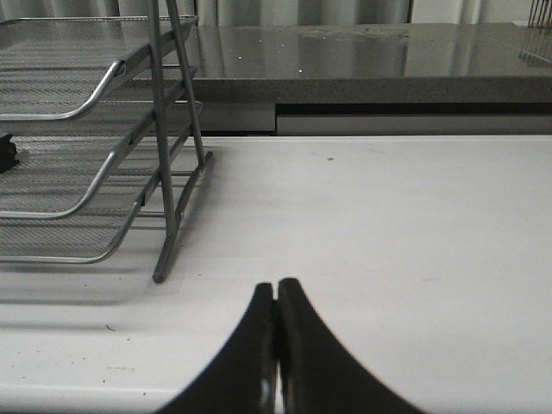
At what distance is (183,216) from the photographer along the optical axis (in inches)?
18.52

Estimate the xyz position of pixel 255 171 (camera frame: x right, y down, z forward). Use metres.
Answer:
(-0.024, -0.035, 0.583)

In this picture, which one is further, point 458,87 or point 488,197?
point 458,87

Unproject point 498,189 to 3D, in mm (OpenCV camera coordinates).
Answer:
(277, -9, 525)

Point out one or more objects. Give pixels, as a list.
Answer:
- rack (103, 147)

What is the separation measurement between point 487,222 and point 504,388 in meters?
0.215

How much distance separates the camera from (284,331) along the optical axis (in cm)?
8.7

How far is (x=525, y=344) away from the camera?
31.8 centimetres

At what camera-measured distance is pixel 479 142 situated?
65.1 cm

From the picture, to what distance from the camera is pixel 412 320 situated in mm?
341

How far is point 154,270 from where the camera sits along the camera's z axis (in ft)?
1.279

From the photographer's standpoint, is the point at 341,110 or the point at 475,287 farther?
the point at 341,110

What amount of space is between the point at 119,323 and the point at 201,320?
2.57 inches

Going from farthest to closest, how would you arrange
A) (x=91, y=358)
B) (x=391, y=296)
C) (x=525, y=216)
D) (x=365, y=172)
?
(x=365, y=172), (x=525, y=216), (x=391, y=296), (x=91, y=358)

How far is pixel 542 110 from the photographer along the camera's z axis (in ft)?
2.162

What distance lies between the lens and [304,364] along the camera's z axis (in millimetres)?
74

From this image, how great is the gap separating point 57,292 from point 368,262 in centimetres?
28.3

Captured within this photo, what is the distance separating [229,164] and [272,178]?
0.253 ft
